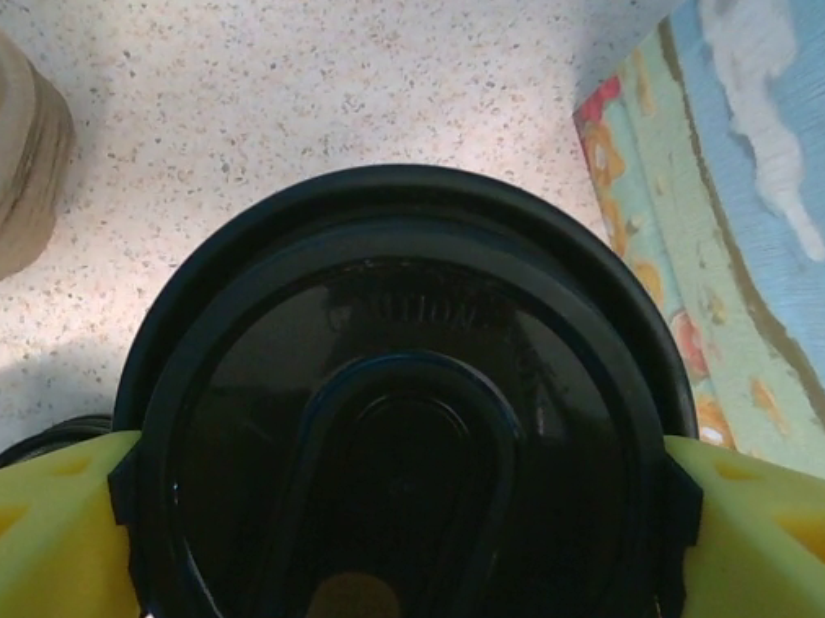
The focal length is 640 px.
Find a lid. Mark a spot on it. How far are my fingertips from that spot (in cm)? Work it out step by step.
Where the fingertips would meet: pixel (398, 470), depth ≈ 9.3 cm
Lid: pixel (392, 392), depth ≈ 8.4 cm
Forward = object depth − fingertip depth = 8.4 − 9.3 = -0.9 cm
Right of the fingertips ≈ -0.1 cm
Down from the fingertips ≈ -1.4 cm
Distance = √(forward² + right² + down²) = √((-0.9)² + (-0.1)² + (-1.4)²) = 1.7 cm
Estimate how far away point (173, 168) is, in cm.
33.9
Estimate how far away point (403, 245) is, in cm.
8.3
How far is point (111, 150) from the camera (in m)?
0.34
